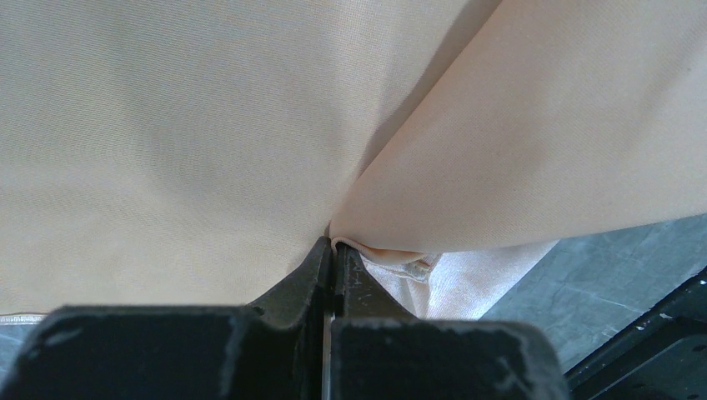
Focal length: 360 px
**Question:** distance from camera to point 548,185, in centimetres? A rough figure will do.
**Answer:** 13 cm

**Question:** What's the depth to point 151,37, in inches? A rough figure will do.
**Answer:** 4 in

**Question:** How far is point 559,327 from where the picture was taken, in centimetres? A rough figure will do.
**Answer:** 19 cm

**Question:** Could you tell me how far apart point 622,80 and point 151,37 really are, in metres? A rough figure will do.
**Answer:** 0.15 m

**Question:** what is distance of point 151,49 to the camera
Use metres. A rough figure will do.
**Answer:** 0.11 m

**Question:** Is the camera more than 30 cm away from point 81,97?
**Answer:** Nope

